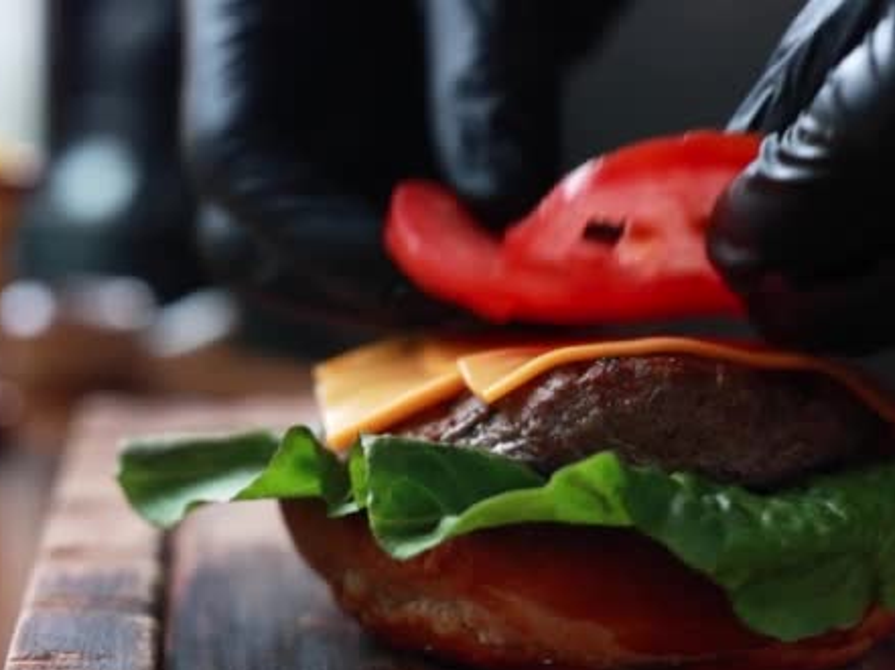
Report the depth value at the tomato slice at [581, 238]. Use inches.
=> Depth: 17.9 in.
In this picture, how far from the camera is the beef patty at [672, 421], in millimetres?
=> I'd estimate 437 mm.
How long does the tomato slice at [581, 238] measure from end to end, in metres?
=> It comes to about 0.069 m.
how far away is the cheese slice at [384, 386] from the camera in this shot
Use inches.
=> Maybe 19.0 in.
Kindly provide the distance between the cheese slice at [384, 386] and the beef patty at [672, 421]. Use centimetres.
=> It comes to 6.7 cm.
